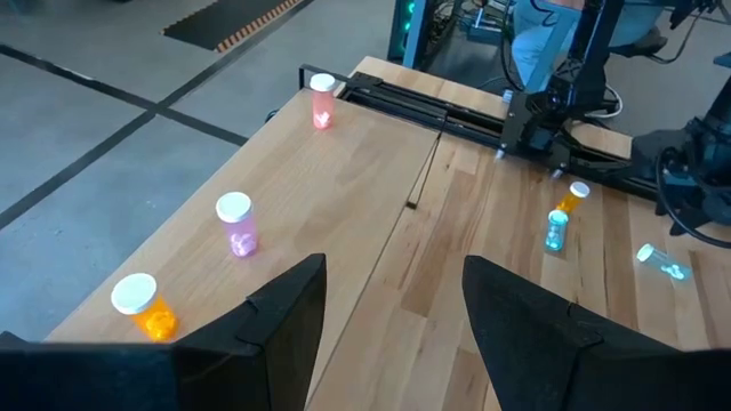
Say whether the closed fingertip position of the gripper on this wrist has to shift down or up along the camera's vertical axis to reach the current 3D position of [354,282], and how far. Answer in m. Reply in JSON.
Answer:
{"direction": "down", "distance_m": 0.046}

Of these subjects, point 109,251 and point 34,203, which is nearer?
point 109,251

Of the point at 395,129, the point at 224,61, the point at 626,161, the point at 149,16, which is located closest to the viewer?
the point at 395,129

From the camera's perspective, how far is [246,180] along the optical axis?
389 mm

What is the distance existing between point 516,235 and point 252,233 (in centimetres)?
41.2

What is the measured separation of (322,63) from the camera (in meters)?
2.424

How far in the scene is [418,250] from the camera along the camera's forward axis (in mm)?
534

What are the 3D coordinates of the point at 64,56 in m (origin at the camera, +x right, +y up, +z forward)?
(-1.821, 0.915, 2.197)

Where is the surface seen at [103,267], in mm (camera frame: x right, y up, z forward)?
(-978, -218, 1354)

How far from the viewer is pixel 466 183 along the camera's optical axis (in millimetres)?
632

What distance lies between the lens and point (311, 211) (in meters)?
0.371

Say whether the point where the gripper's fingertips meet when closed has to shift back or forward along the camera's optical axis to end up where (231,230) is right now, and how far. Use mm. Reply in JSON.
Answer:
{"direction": "forward", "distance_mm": 192}

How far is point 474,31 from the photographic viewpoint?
223.6 centimetres

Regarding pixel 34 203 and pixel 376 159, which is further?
pixel 34 203

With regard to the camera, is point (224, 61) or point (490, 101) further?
point (224, 61)

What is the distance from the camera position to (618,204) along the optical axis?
63.2 cm

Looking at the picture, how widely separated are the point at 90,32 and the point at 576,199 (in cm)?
302.9

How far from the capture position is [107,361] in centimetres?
3.4

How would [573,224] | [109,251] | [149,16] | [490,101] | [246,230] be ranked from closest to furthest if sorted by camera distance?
[246,230], [573,224], [490,101], [109,251], [149,16]

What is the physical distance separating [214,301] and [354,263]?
12.3 cm

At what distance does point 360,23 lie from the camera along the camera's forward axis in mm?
2855

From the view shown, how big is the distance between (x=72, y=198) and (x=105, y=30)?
1.526 metres

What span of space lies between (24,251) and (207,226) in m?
1.534

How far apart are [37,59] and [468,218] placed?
2.761m

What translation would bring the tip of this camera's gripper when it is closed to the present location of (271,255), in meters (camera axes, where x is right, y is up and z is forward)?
(-0.098, -0.023, 0.226)

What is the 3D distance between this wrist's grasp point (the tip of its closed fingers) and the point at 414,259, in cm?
42.0

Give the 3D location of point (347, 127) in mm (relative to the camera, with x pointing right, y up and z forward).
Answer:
(-25, 101, 461)
